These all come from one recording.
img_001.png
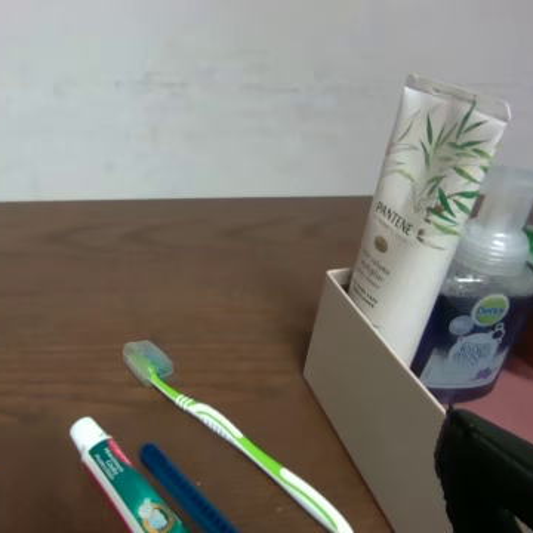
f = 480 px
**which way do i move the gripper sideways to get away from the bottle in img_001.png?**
left

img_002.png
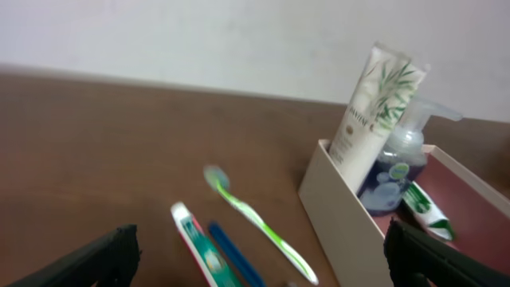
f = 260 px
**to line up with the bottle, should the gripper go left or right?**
right

